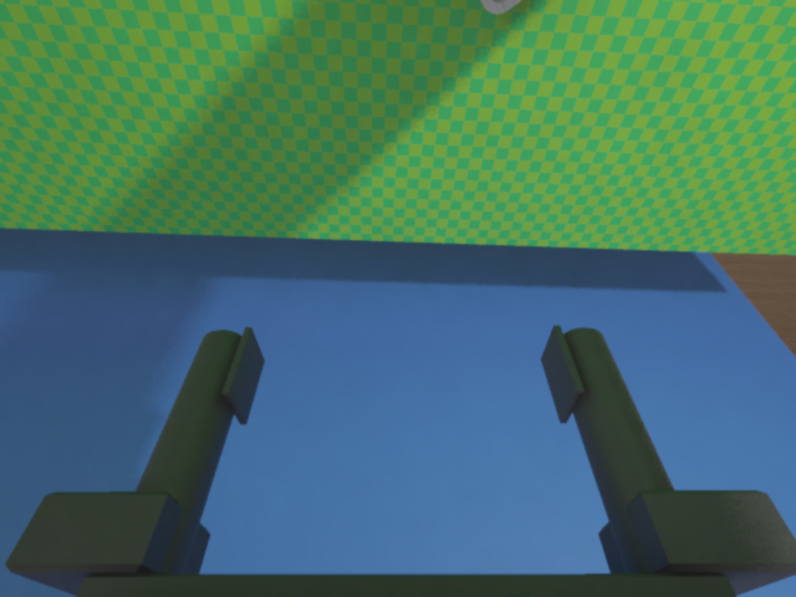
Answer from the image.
How far ahead along the tool axis is the surface at [315, 547] from the TCP?
[A] 27 millimeters
[B] 40 millimeters
A

The surface at [337, 128] left of the gripper?
[A] Yes
[B] No
A

The surface at [521, 464] is how far from the camera?
[A] 418 millimeters
[B] 671 millimeters
A

How much more forward travel do the fingers need to be level with the surface at [337, 128]?
[A] 1134 millimeters
[B] 242 millimeters
[C] 523 millimeters
[D] 2455 millimeters
B

Quick one: lateral offset from the jaws to the surface at [521, 464]?
[A] right 125 millimeters
[B] left 125 millimeters
A

